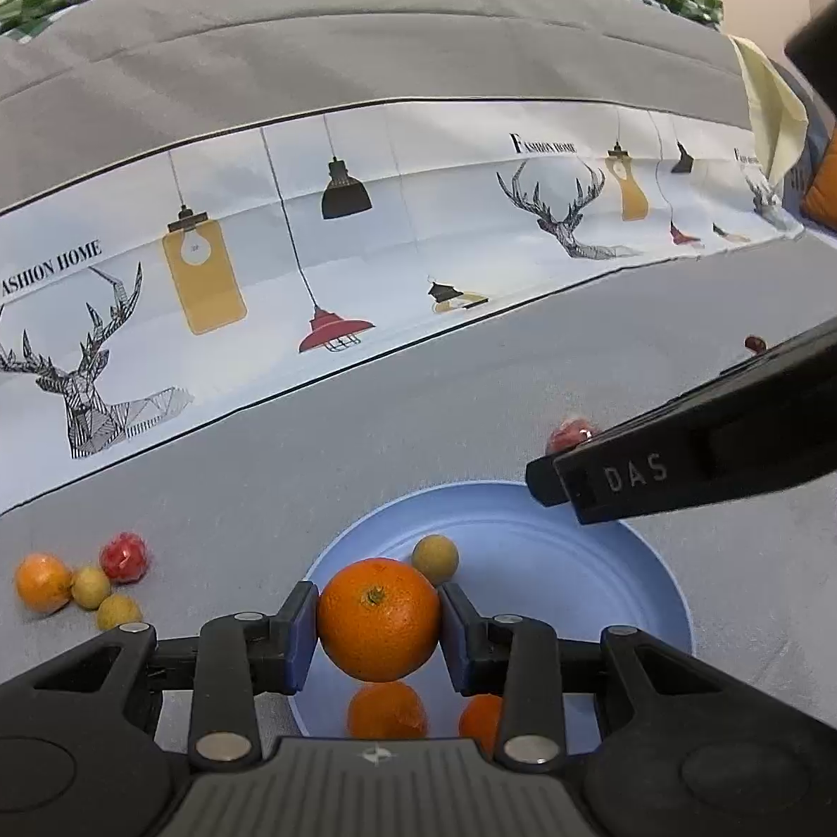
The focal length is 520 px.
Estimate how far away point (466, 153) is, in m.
0.539
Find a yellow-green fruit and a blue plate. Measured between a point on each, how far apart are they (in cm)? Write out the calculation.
Yellow-green fruit: pixel (436, 559), depth: about 27.3 cm
Blue plate: pixel (607, 561), depth: about 27.0 cm
Offset across the image: about 9.7 cm
Depth offset = 27.3 - 27.0 = 0.3 cm
Total distance = sqrt(offset across the image^2 + depth offset^2) = sqrt(9.7^2 + 0.3^2) = 9.7 cm
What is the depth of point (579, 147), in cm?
59.4
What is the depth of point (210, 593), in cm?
29.5
